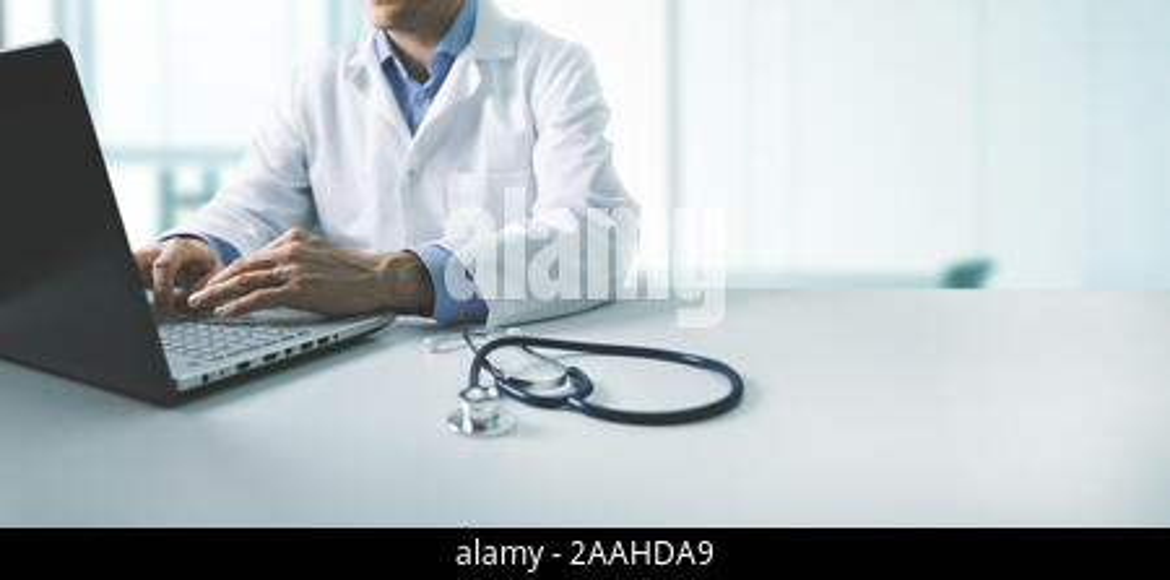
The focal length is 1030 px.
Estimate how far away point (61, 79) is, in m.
0.684
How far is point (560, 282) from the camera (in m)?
1.152
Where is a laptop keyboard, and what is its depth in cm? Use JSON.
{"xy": [222, 339], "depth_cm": 91.5}
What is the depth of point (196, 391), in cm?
80.3
